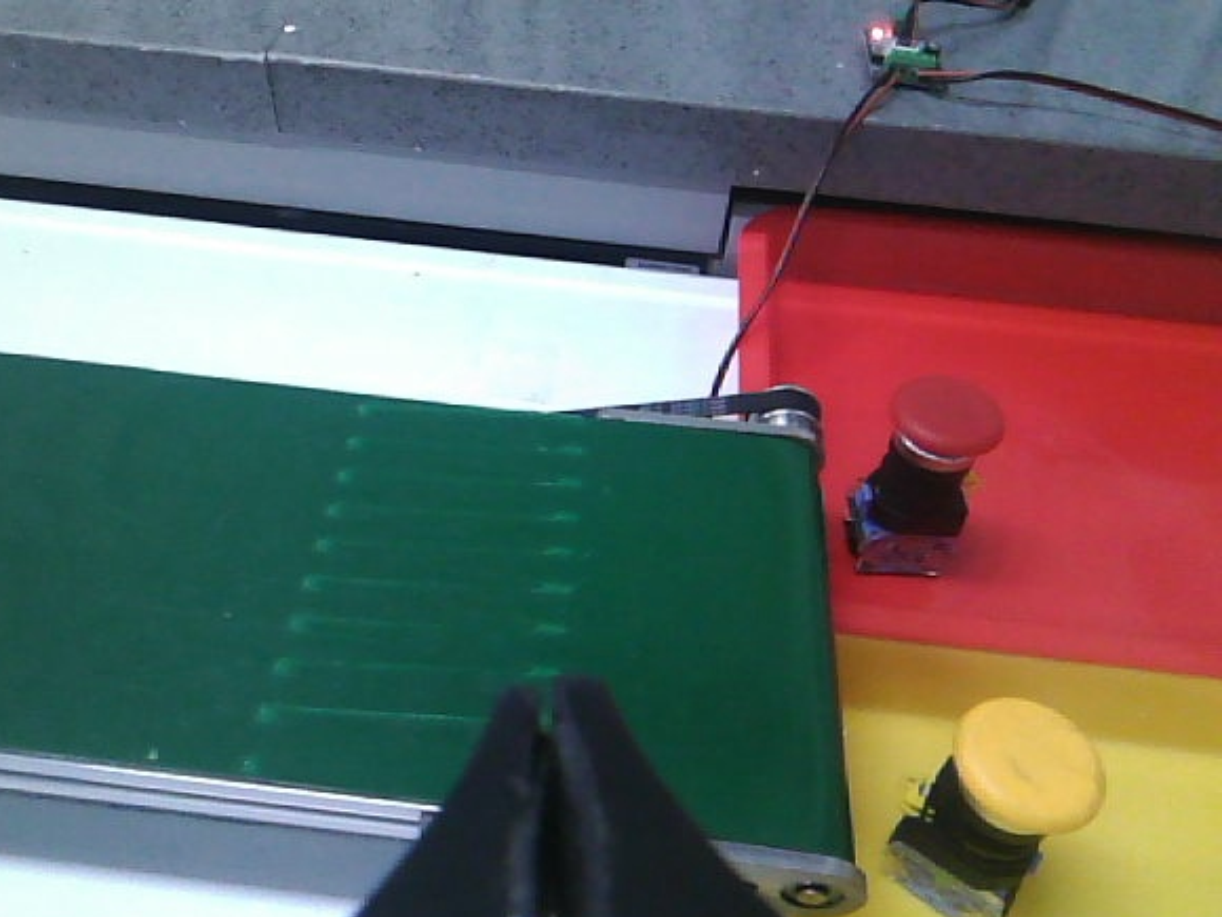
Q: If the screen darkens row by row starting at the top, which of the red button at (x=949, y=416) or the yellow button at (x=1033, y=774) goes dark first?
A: the red button
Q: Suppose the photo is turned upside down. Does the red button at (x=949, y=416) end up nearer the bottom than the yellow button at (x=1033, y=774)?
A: yes
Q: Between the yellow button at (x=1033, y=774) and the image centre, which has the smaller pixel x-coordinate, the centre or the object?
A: the centre
